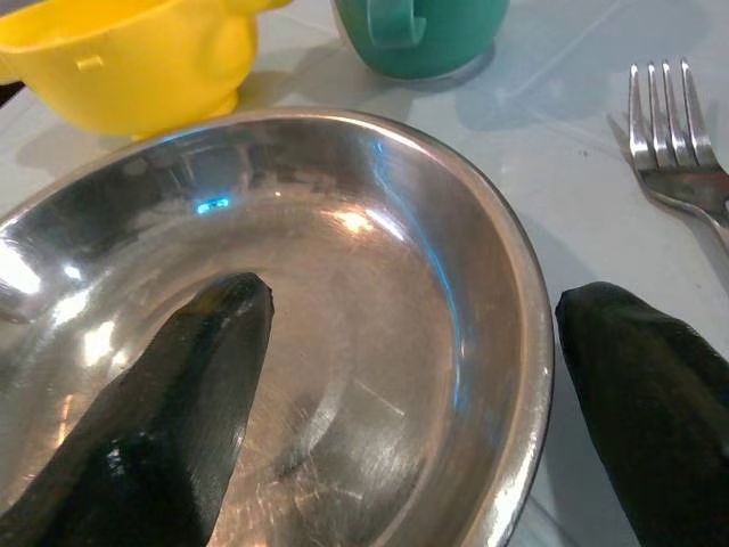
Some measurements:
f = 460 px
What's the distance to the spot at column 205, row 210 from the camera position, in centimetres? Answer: 17.2
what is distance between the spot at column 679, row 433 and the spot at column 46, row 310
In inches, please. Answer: 6.9
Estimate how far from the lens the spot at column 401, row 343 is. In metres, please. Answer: 0.128
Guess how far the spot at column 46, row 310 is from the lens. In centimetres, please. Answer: 15.4
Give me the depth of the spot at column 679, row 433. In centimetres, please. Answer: 6.3
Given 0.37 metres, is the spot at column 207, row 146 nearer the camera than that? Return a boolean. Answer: True
